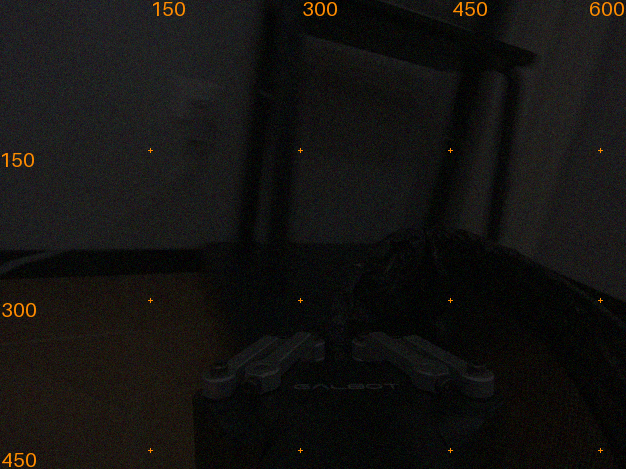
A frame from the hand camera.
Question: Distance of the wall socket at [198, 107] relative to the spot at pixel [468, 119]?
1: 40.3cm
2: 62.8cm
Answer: 2

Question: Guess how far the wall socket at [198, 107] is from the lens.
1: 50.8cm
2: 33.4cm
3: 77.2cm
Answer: 3

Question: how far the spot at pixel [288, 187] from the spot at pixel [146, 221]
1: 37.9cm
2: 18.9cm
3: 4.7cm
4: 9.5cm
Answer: 1

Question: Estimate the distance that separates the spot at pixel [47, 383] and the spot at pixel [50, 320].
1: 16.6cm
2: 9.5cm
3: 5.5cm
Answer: 1

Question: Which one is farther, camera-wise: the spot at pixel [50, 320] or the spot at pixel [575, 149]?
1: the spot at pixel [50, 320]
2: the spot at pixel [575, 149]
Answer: 2

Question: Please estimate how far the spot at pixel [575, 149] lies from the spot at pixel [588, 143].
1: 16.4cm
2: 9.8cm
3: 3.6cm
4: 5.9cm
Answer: 3

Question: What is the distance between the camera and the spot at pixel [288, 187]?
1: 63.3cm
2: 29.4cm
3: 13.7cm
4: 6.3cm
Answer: 1

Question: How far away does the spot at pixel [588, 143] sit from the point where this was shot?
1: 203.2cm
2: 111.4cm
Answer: 2

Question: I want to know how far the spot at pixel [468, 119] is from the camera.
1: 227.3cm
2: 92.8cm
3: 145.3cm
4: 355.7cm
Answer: 2

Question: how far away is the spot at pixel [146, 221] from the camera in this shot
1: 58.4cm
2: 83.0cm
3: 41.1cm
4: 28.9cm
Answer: 2

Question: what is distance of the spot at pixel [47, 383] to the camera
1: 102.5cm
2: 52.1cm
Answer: 2

